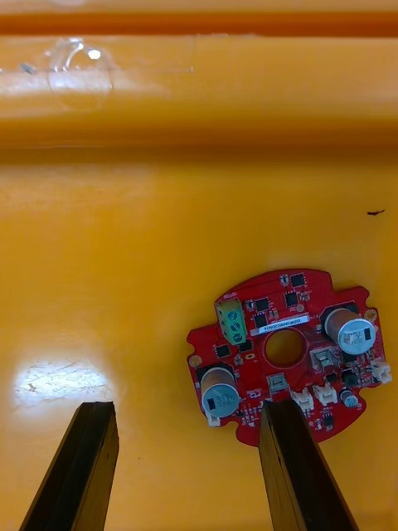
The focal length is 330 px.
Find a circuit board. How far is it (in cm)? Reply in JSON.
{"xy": [319, 378], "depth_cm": 15.4}
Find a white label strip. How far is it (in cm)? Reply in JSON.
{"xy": [298, 319], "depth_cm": 14.9}
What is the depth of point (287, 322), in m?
0.149
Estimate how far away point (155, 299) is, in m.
0.150
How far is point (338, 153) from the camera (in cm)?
13.3
